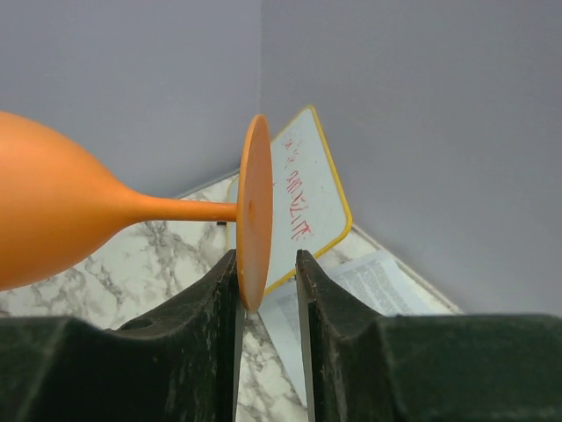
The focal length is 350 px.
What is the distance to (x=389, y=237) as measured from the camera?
732 mm

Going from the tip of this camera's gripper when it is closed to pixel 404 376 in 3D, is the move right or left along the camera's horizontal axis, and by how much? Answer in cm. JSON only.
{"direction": "right", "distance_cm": 1.6}

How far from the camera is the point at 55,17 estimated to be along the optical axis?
504mm

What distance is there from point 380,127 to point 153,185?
52.1 centimetres

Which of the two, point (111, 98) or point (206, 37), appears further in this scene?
point (206, 37)

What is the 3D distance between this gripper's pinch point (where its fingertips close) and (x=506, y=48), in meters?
0.44

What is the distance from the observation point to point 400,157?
61.5cm

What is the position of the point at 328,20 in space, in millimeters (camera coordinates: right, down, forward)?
(80, -339, 602)

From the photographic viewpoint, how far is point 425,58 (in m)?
0.50

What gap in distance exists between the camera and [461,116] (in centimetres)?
49.7

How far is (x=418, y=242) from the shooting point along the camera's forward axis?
67.4cm

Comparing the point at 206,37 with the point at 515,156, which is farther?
the point at 206,37

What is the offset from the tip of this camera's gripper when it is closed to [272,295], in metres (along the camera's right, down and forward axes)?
(-0.015, 0.134, 0.494)

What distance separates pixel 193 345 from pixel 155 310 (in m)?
0.02

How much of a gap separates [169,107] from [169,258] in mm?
313

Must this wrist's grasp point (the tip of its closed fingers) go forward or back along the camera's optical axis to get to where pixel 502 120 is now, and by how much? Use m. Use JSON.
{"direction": "forward", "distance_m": 0.307}

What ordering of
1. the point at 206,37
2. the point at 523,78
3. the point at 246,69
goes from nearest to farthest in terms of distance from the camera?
the point at 523,78 → the point at 206,37 → the point at 246,69

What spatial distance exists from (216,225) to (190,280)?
0.482 feet

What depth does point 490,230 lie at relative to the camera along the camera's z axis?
543mm

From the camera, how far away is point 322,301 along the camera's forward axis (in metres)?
0.09

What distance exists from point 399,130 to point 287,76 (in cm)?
29.5

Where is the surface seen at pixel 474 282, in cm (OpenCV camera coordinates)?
(34.3, 12.4, 61.2)

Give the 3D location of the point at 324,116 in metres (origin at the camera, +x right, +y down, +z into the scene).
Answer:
(0.085, -0.203, 0.721)

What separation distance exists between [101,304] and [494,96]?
2.294 ft

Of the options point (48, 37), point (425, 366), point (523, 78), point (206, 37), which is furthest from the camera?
point (206, 37)

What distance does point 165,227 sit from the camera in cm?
74.6

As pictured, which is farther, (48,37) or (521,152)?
(48,37)
